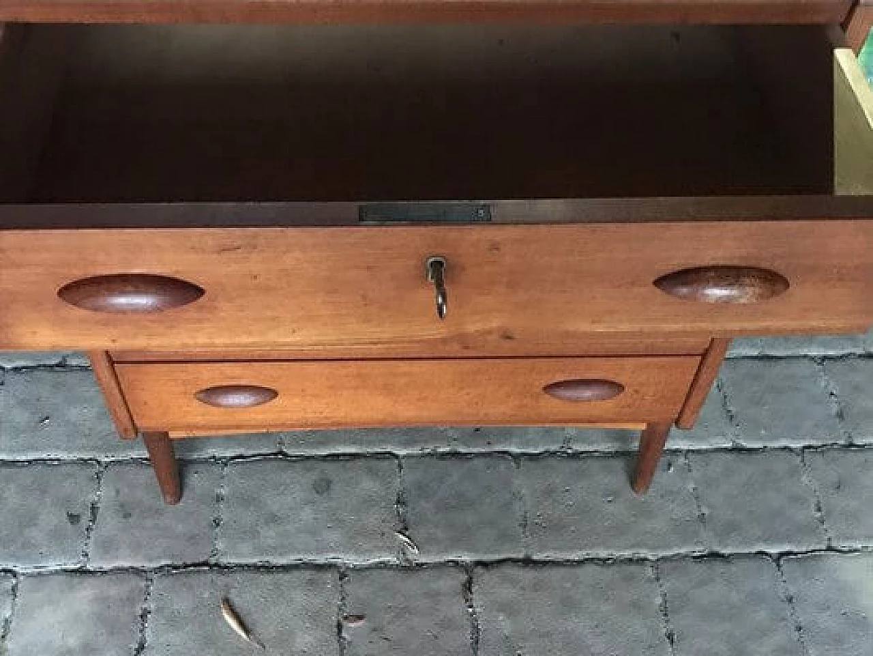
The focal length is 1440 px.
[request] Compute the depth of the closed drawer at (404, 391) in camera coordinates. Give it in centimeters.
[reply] 152.1
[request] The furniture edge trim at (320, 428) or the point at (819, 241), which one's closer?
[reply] point at (819, 241)
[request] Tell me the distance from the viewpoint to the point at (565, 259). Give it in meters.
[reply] 1.252
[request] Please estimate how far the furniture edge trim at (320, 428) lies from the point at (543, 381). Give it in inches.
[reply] 10.7
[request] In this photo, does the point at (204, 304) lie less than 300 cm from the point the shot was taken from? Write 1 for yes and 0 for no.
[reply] 1
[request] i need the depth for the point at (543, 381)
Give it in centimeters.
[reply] 152.1
